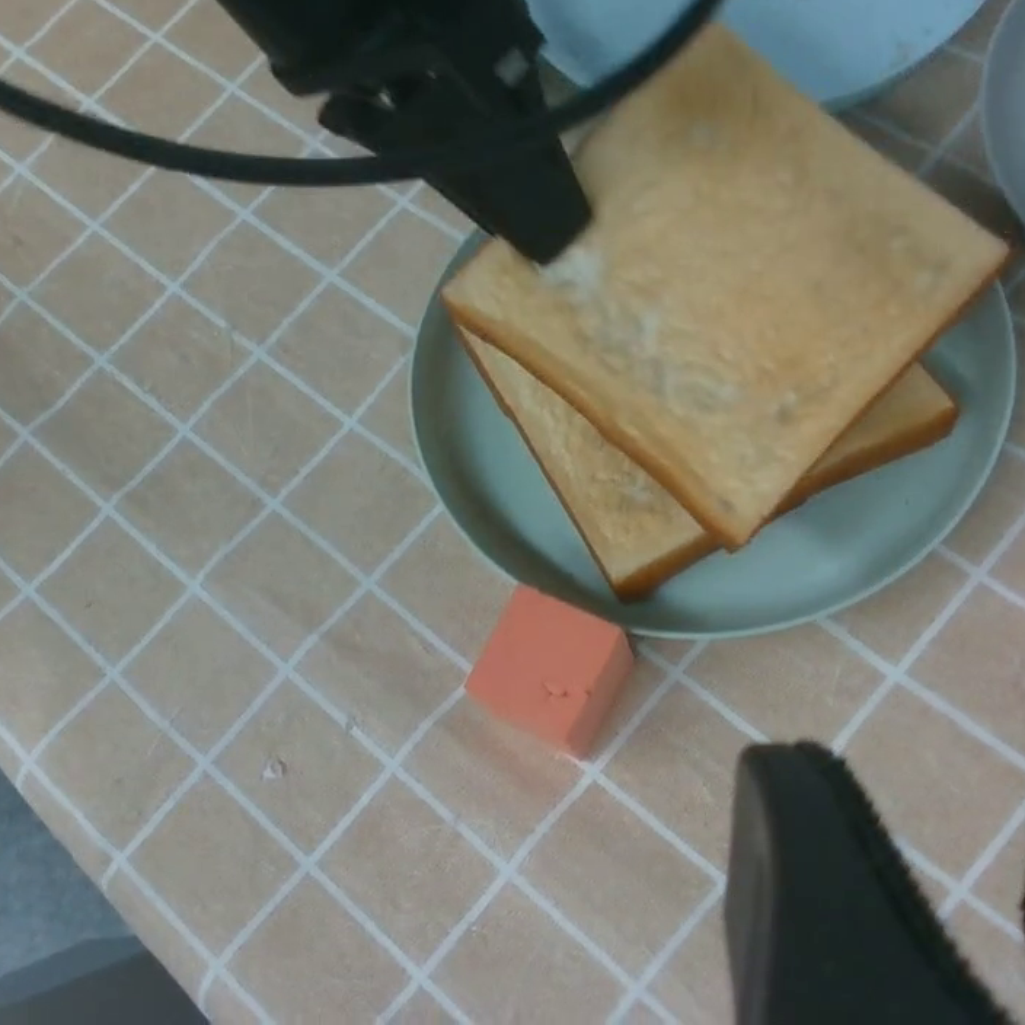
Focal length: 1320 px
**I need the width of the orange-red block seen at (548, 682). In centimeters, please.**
Maybe 4.4 cm.

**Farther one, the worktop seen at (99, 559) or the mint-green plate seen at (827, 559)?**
The worktop is more distant.

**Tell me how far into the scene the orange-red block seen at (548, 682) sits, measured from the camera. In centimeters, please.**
The depth is 37.5 cm.

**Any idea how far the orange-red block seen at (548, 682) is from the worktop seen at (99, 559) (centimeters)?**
The distance is about 17.5 cm.

